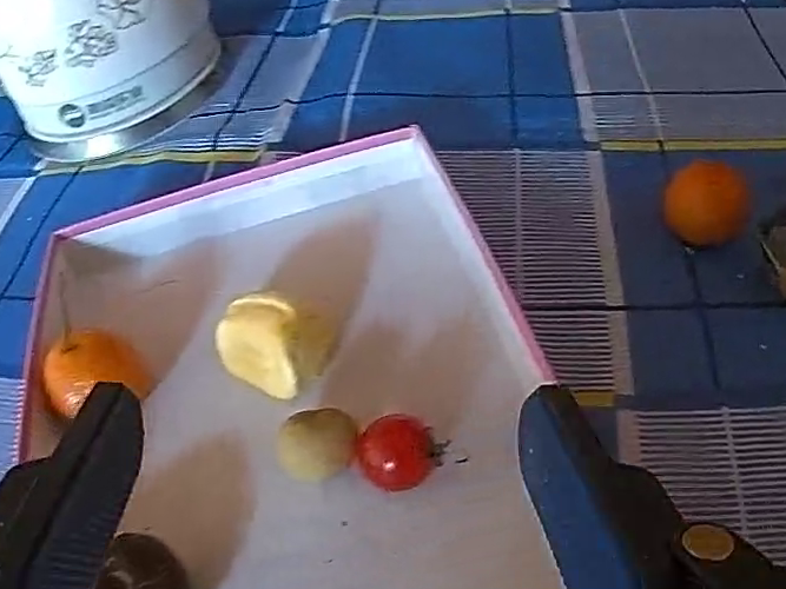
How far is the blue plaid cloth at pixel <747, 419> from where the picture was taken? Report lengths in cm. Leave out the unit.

22.5

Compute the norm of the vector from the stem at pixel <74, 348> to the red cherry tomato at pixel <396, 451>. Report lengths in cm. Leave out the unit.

13.2

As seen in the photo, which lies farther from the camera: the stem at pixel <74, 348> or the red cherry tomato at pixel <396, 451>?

stem

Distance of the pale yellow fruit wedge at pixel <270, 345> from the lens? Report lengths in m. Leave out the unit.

0.265

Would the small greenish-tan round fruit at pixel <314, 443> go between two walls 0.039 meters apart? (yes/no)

Yes

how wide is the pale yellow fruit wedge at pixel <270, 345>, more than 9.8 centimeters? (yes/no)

No

